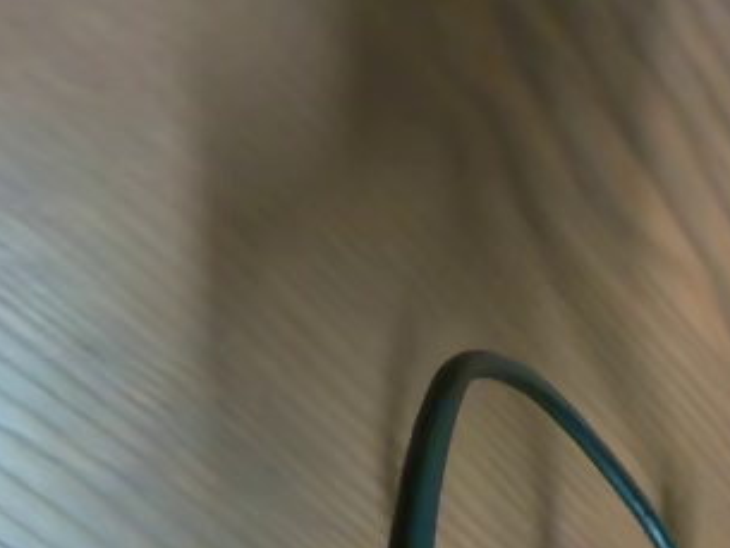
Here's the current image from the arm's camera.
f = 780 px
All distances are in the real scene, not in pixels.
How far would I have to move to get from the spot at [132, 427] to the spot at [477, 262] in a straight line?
My estimate is 0.092 m.
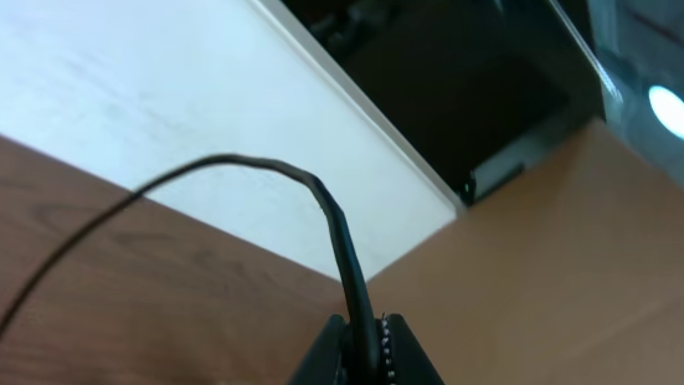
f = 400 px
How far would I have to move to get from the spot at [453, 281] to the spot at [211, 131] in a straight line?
My estimate is 0.676 m.
